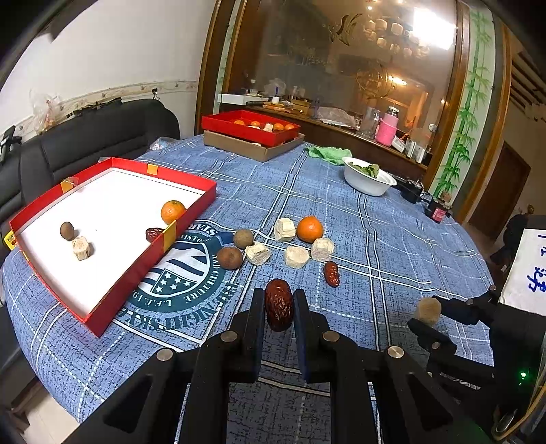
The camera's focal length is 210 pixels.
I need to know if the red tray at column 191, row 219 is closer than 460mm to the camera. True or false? true
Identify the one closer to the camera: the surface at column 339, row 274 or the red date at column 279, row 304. red date at column 279, row 304
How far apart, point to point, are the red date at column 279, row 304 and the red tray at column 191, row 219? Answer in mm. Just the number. 191
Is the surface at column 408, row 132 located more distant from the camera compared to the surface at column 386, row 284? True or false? true
